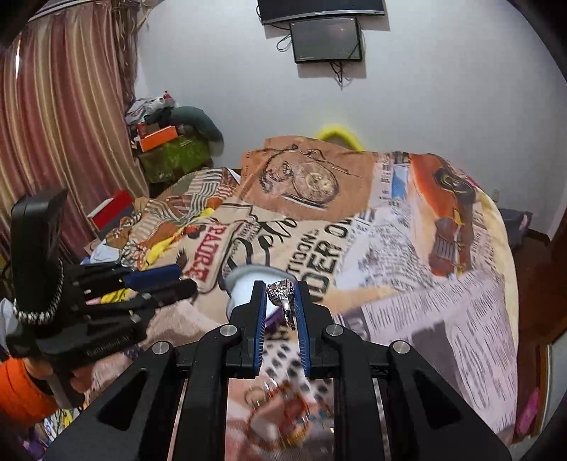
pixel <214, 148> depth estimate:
170.8 cm
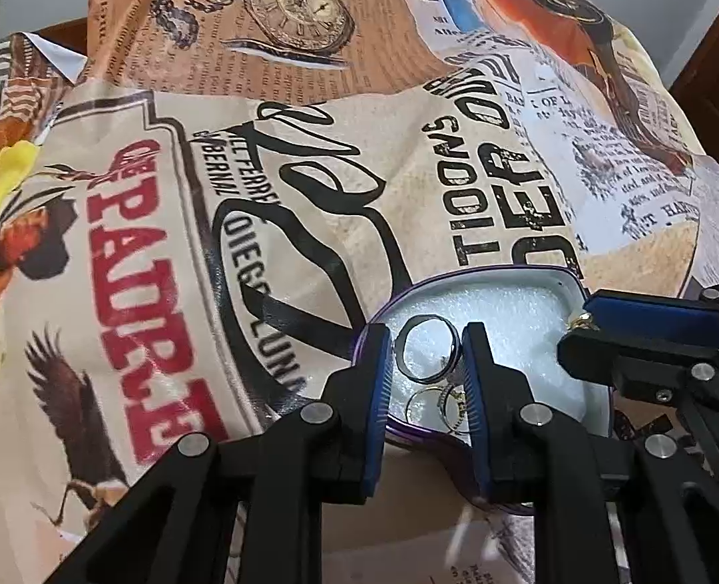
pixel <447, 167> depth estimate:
20.9 cm
